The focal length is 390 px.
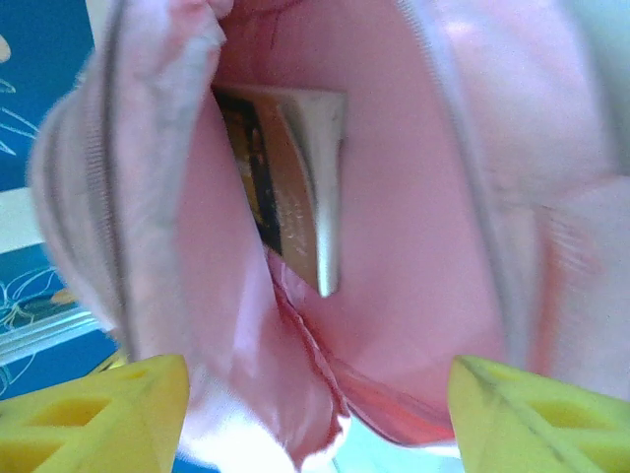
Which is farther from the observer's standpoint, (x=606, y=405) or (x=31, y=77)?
(x=31, y=77)

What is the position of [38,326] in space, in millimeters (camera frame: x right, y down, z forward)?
(-530, 178, 742)

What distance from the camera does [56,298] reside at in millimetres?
706

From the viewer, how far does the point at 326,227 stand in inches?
8.05

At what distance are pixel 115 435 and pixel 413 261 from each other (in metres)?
0.14

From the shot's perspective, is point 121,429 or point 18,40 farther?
point 18,40

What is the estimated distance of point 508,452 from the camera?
0.07m

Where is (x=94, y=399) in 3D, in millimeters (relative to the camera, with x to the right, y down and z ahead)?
(-41, 31, 71)

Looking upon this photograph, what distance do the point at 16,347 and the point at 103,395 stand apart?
0.85 metres

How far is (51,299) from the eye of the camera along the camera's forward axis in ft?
2.30

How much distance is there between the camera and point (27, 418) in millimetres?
63

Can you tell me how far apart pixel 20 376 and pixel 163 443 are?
836mm

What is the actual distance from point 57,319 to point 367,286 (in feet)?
2.57

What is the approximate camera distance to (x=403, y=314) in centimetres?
18.8

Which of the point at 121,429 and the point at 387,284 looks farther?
the point at 387,284

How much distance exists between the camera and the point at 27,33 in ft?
1.15

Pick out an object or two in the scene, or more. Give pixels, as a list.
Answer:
- brown book (281, 211)

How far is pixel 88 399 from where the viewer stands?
71mm
